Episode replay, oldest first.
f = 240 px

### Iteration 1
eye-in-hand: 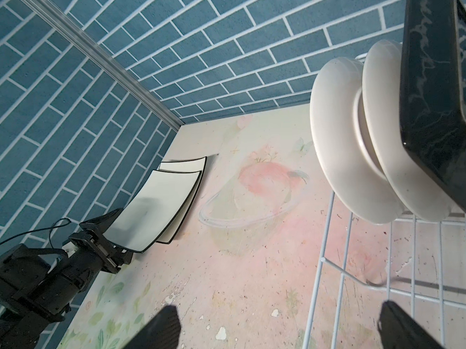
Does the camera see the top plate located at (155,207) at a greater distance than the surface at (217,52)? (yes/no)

Yes

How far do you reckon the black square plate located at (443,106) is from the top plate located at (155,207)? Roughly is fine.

65 centimeters

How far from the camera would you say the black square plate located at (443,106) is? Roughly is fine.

13 centimeters

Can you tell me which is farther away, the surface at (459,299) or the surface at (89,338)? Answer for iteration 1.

The surface at (89,338)


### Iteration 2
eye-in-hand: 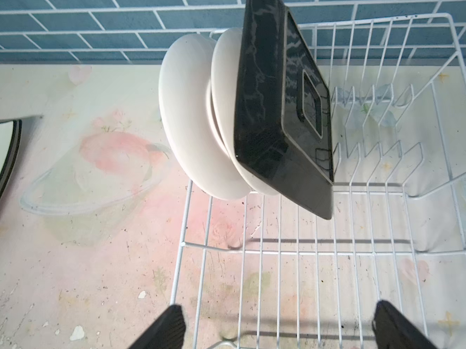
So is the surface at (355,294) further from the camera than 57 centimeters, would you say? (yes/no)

No


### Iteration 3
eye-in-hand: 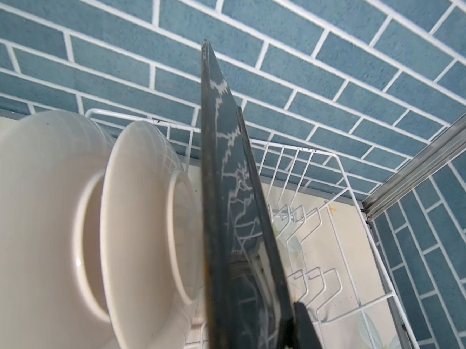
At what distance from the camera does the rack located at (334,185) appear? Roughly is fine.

50 centimeters

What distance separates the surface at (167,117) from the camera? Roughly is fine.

39 centimeters

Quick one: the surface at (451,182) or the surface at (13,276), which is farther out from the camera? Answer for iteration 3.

The surface at (451,182)

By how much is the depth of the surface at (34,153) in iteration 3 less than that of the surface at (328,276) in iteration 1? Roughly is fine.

16 centimeters

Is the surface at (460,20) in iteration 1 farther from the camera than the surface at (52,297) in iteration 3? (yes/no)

Yes

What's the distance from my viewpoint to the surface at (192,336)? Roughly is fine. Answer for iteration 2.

34 centimeters

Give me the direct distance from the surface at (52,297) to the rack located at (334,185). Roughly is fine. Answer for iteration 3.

48 centimeters

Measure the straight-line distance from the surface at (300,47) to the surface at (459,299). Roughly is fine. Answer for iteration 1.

45 centimeters

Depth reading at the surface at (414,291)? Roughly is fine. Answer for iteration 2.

28 centimeters

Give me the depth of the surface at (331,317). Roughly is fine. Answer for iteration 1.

29 centimeters

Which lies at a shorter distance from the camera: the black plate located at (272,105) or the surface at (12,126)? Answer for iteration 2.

The black plate located at (272,105)

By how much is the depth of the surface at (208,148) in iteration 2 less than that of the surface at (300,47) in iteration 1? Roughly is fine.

18 centimeters

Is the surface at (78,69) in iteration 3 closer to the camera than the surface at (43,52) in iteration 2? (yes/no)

Yes

